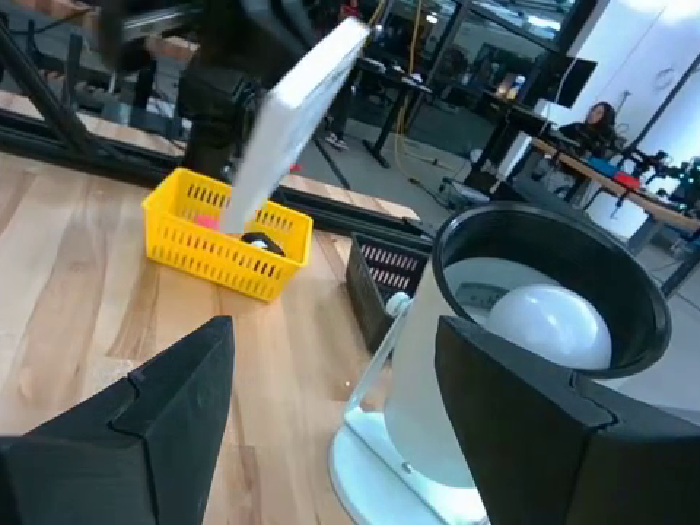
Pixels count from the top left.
the yellow basket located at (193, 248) L/R of the fingertips: left
